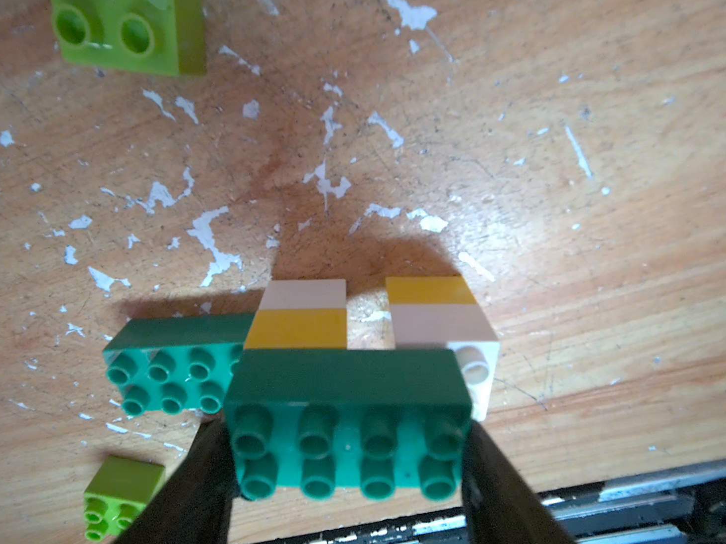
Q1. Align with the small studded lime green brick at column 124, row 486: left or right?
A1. left

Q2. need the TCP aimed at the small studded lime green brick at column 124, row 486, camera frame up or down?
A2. down

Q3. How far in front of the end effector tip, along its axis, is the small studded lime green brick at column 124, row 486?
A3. 1.6 inches

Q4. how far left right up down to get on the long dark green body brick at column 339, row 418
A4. left 0.0 inches, then up 0.6 inches

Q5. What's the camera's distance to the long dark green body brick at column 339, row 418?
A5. 3.3 inches

